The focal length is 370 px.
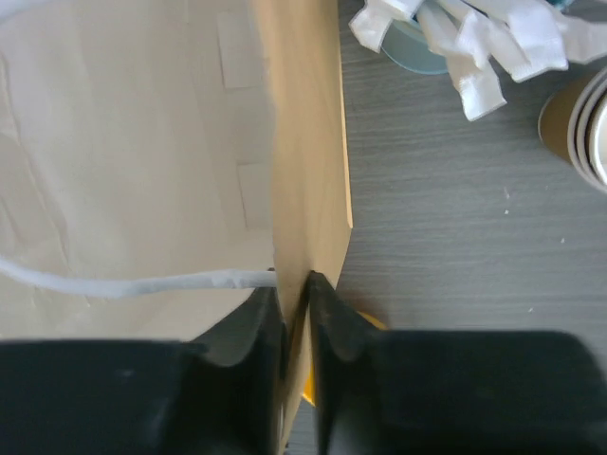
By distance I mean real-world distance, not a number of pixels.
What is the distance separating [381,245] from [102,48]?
0.322 metres

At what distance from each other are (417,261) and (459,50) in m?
0.262

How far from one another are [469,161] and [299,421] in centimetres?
35.7

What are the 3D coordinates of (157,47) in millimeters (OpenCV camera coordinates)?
(-134, -166, 338)

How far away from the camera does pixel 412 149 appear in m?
0.334

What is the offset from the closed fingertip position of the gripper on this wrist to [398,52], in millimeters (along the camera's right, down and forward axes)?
(75, -152, 130)

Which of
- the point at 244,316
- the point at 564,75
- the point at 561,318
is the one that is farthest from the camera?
the point at 561,318

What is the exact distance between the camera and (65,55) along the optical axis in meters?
0.350

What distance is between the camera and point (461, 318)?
373 mm

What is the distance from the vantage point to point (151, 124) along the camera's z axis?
0.354 m

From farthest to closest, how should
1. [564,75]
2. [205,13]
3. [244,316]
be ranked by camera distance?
[205,13], [564,75], [244,316]

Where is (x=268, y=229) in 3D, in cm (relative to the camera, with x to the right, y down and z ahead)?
(-3.6, 0.0, 37.7)

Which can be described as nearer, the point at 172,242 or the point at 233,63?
the point at 233,63

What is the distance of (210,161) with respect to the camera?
36.0cm

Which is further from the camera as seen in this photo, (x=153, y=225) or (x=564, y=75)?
(x=153, y=225)

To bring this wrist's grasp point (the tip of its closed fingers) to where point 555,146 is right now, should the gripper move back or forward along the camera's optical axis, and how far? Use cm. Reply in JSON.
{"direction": "forward", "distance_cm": 11.5}

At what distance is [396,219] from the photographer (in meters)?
0.356

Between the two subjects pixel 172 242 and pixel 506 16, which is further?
pixel 172 242

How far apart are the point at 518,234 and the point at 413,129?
136 mm

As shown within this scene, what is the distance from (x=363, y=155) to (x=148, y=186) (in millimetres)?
212

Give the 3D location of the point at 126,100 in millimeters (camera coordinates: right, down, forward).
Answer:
(-169, -123, 351)

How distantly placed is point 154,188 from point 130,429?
36.8 cm

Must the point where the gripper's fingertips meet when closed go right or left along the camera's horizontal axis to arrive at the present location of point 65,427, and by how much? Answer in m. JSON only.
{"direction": "left", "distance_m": 0.016}

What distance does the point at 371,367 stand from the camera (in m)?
0.033

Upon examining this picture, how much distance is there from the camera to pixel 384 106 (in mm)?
328

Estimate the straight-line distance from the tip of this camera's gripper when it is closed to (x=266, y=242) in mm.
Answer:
235

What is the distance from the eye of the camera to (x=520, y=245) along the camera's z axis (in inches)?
13.39
